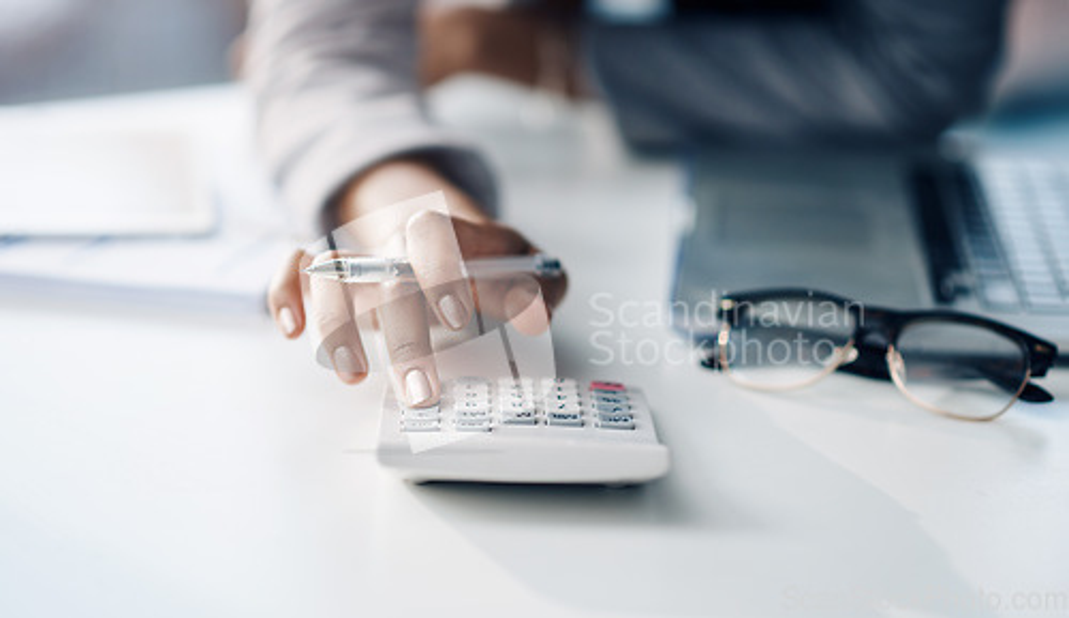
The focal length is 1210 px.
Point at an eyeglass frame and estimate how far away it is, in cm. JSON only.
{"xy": [890, 336], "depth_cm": 49.3}
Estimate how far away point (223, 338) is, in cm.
52.5
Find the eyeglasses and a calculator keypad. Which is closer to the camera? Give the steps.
Eyeglasses: pixel (879, 349), depth: about 49.5 cm
Calculator keypad: pixel (522, 407), depth: about 43.8 cm
Depths: 43.8 < 49.5
Closer: calculator keypad
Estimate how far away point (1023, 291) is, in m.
0.531
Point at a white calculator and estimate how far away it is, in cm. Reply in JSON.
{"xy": [524, 435], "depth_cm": 42.3}
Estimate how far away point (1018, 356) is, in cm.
48.2
